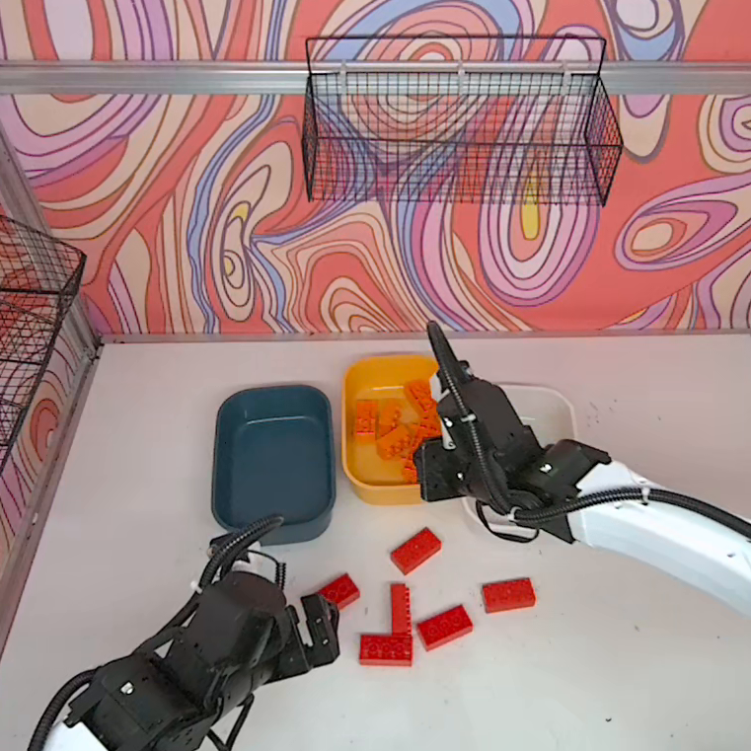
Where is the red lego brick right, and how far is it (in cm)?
(514, 594), 92.7 cm
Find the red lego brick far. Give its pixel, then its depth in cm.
(411, 553), 97.1 cm
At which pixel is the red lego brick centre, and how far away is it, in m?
(446, 626), 0.895 m
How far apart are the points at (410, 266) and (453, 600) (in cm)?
55.2
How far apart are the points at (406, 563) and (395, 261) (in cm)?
49.9
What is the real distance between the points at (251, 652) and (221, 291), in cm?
75.9
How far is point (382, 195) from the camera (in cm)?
110.1
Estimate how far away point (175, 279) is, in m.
1.195
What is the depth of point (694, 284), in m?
1.228
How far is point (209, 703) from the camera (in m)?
0.568
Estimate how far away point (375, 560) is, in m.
0.975
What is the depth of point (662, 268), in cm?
119.1
